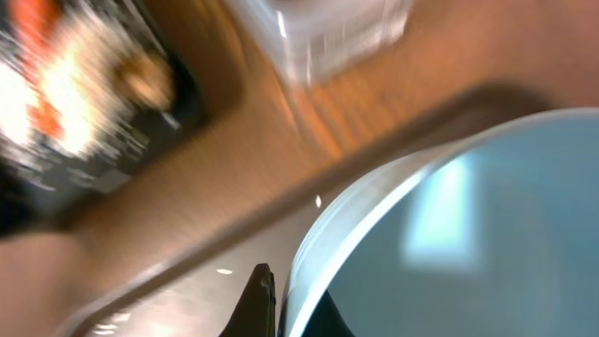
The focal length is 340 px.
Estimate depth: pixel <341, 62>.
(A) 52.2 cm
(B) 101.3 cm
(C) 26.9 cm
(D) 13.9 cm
C
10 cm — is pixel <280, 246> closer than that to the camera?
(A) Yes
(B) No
B
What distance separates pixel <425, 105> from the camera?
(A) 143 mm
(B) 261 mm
B
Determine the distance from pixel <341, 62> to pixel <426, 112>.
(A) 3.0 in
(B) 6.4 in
A
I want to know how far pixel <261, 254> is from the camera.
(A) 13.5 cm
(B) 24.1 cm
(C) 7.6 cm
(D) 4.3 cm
B
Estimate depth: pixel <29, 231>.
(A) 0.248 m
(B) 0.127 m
A
